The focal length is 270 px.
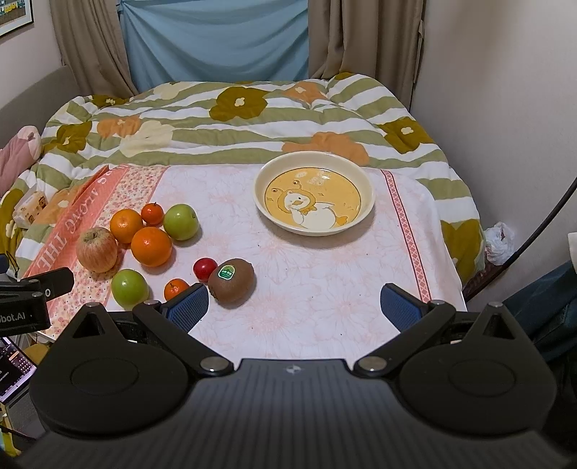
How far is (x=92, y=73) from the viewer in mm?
1126

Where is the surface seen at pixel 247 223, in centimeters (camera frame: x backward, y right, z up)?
(-42.1, -7.1, 0.1)

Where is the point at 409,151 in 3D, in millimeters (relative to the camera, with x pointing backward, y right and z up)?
(-865, 413, 256)

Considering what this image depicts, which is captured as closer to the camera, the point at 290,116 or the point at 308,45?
the point at 290,116

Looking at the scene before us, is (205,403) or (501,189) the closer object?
(205,403)

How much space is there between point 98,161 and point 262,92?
752 mm

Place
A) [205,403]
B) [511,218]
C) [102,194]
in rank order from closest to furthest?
[205,403], [102,194], [511,218]

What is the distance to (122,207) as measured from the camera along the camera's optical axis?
0.45 meters

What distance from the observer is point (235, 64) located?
139.2 centimetres

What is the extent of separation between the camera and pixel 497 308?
0.07 m

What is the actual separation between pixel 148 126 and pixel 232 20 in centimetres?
82.6

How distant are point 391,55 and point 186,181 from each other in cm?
135.4

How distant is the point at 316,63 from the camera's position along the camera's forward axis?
1277 mm

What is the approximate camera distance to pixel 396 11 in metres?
1.00

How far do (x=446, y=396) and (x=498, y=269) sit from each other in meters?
0.81

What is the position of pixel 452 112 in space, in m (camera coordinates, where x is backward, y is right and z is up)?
(-1.017, 0.748, 0.519)

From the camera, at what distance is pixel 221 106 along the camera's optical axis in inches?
41.16

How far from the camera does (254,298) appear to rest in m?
0.34

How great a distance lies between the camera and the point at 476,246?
2.125 ft

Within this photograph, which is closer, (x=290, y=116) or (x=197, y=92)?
(x=290, y=116)

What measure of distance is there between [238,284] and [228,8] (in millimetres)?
1562

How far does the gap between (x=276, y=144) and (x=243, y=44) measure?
92.4 cm

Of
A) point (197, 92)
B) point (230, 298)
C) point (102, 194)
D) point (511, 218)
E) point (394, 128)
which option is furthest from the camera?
point (197, 92)
